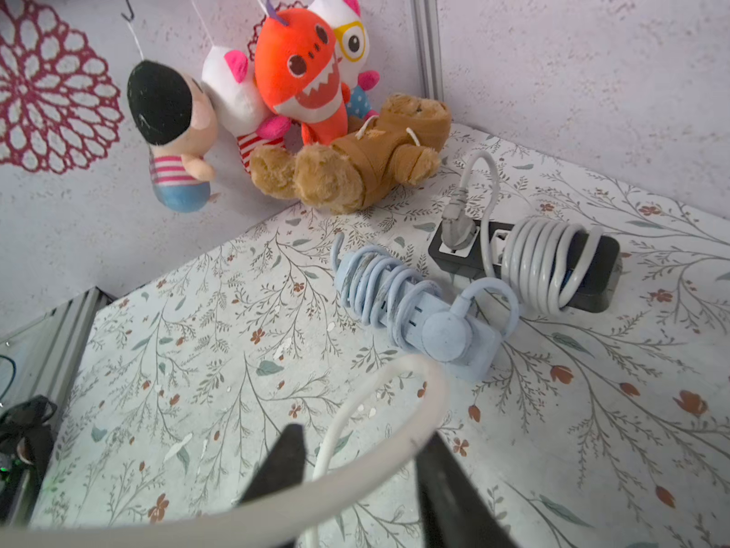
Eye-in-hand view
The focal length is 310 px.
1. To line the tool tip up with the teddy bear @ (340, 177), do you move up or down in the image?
Up.
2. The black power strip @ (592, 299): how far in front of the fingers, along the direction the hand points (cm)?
13.4 centimetres.
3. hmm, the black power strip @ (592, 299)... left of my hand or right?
Right.
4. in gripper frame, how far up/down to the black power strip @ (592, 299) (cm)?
Down by 3.4 centimetres.
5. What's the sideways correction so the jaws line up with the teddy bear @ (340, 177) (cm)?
Left by 2.4 centimetres.
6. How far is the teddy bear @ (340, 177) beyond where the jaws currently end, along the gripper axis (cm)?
27.7 centimetres.
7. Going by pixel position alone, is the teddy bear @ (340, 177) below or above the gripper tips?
Above.
